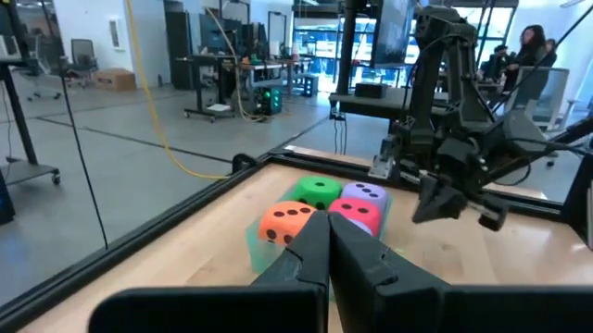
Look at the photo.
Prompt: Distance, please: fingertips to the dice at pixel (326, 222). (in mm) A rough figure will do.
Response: It's 13 mm.

